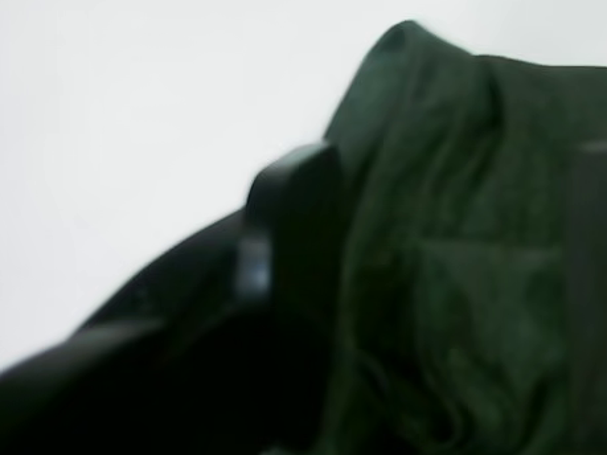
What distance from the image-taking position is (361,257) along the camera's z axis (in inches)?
6.69

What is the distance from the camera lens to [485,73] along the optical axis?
0.571 ft

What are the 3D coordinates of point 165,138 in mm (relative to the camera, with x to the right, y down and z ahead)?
(-32, -22, 189)

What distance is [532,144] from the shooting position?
173 millimetres

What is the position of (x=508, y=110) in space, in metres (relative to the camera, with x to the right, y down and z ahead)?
(0.051, -0.029, 0.173)

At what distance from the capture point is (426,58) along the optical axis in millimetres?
175

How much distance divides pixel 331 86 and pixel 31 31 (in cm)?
7.2

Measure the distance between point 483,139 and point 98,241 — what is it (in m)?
0.095

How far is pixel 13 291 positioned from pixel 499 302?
4.44 inches

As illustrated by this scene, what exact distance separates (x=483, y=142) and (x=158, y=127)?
0.079 meters

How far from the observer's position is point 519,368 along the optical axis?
0.512 ft

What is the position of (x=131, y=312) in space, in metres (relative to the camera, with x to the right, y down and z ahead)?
(-0.018, 0.009, 0.085)

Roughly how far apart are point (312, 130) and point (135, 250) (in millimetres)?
51

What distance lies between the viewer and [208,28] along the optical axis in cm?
19.1

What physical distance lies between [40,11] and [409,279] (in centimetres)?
11.1

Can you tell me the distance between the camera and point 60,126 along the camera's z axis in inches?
7.52

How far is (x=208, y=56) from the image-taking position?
0.626 feet

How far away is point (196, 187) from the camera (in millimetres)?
187
